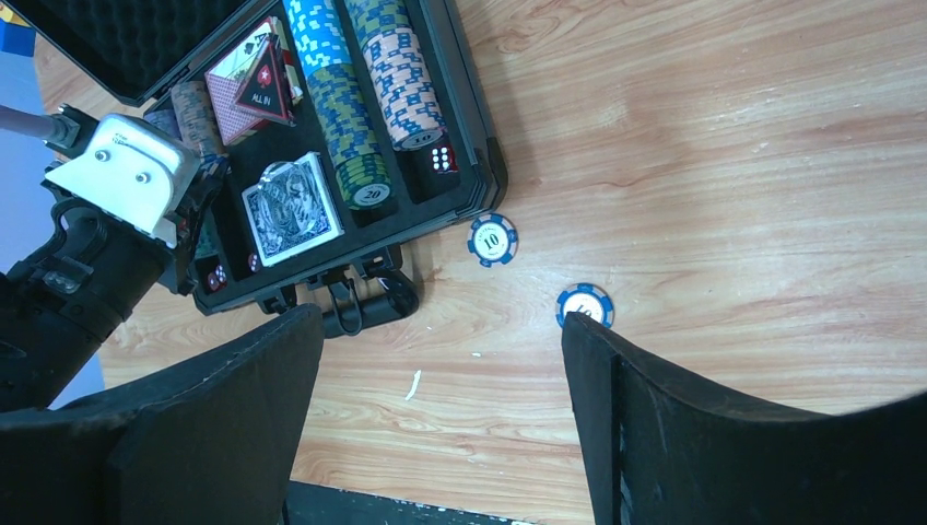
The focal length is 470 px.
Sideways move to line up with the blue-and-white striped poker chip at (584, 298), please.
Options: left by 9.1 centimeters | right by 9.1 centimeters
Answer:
right by 9.1 centimeters
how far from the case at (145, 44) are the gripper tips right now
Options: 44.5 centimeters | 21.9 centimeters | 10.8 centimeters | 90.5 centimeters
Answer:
44.5 centimeters
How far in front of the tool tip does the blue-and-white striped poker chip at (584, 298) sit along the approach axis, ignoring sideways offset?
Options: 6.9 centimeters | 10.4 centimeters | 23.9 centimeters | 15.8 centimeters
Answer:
10.4 centimeters
